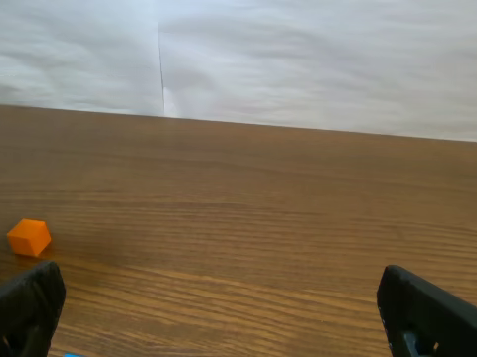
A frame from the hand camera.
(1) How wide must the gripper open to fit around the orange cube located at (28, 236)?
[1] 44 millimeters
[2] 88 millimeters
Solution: 1
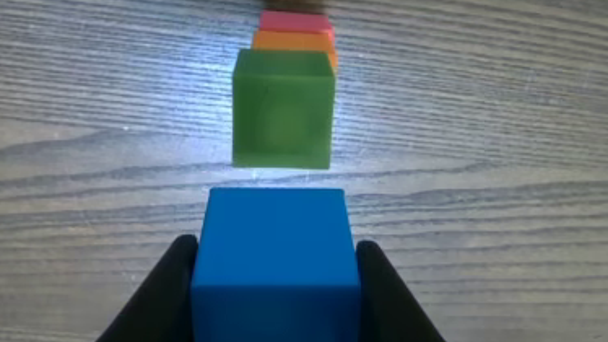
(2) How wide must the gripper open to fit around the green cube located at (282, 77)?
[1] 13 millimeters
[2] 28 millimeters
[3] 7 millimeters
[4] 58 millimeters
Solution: 2
